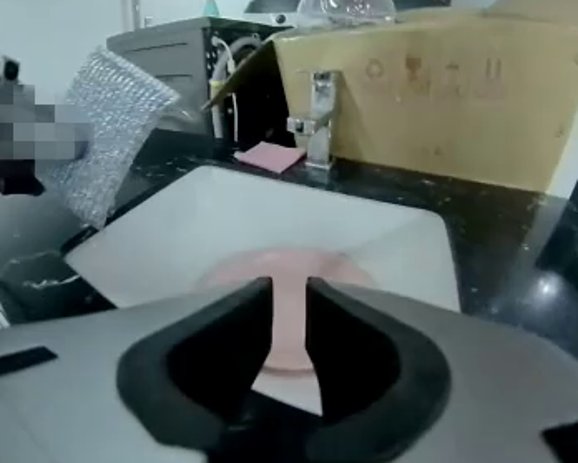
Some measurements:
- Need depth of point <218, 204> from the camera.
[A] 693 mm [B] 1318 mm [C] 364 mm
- C
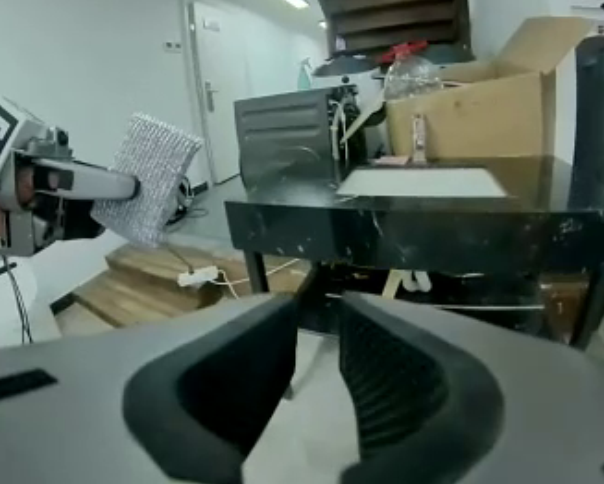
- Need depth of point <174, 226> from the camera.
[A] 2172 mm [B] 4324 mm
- A
